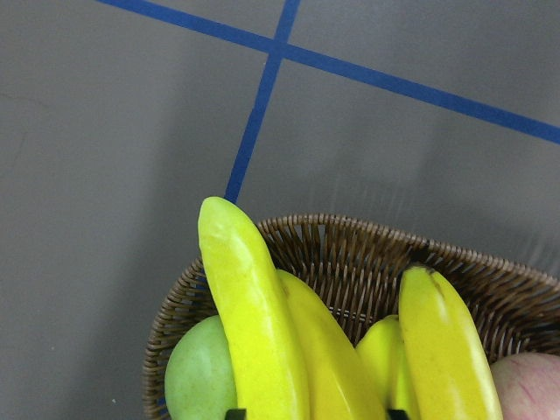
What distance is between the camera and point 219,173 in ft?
0.97

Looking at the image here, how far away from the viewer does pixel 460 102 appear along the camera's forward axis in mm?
271

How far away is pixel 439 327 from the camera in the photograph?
7.81 inches

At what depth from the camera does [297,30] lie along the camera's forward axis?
0.922 feet

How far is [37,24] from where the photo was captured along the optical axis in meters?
0.30

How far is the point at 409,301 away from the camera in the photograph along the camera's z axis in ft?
0.69

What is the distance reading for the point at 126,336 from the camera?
0.31m

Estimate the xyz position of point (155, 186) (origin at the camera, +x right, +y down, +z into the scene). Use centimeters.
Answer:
(-9.3, -1.6, 30.2)

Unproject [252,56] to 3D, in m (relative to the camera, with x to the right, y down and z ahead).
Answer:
(-0.020, -0.108, 0.286)

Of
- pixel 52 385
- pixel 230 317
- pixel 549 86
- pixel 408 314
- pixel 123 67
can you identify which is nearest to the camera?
pixel 230 317

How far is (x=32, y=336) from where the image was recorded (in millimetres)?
323

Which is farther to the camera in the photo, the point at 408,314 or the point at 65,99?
the point at 65,99

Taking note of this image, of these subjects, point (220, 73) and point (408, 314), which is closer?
point (408, 314)

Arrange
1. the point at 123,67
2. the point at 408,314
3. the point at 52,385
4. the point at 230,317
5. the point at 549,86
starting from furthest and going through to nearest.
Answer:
1. the point at 52,385
2. the point at 123,67
3. the point at 549,86
4. the point at 408,314
5. the point at 230,317

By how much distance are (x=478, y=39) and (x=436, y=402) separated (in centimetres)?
22.6

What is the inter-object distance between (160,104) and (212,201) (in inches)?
4.39

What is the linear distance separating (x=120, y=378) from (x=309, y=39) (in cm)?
29.2

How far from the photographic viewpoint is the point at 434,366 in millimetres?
197

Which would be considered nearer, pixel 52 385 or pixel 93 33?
pixel 93 33

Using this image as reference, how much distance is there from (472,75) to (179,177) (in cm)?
21.5

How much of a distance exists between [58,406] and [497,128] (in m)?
0.39

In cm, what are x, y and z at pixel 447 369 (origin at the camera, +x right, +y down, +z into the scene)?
(8.0, 7.7, 19.4)

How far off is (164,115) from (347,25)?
144mm
